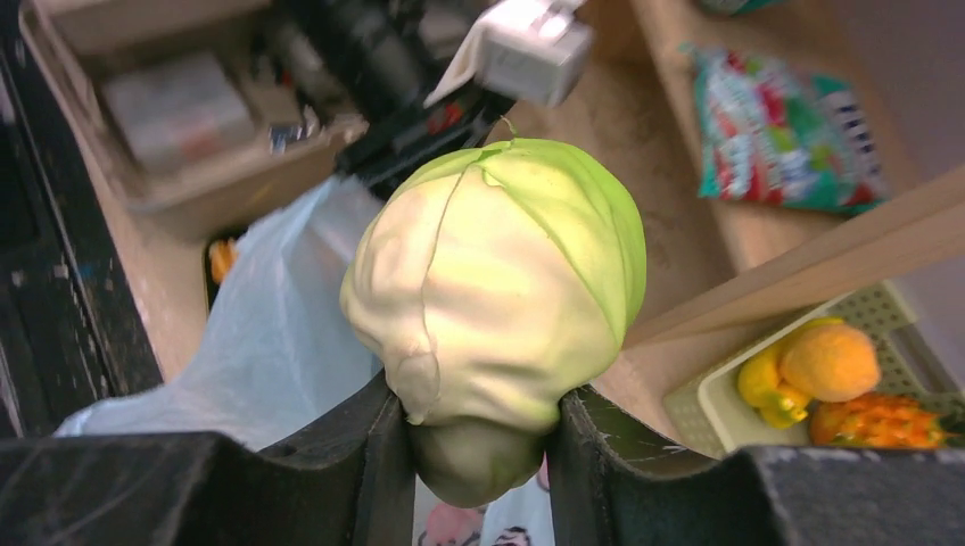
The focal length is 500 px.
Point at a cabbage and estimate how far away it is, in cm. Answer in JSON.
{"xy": [494, 284], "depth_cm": 9.5}
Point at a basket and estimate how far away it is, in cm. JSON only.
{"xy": [718, 423], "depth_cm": 43.7}
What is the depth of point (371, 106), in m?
0.265
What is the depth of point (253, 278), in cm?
26.9
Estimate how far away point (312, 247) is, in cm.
27.5
